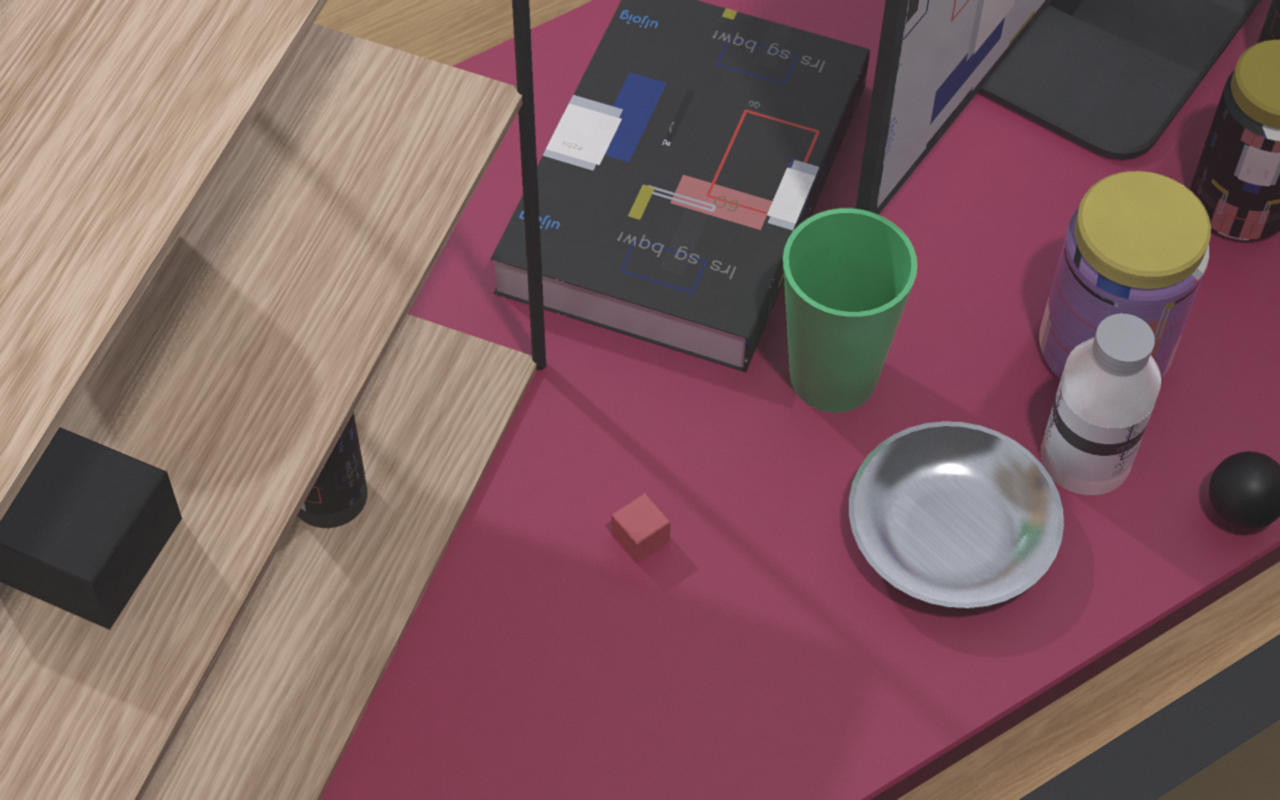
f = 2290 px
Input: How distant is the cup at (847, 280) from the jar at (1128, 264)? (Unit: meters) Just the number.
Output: 0.16
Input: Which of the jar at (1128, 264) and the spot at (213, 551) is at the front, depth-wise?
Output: spot at (213, 551)
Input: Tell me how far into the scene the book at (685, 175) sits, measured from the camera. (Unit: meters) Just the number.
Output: 1.34
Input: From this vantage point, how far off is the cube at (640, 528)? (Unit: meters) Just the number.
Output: 1.23
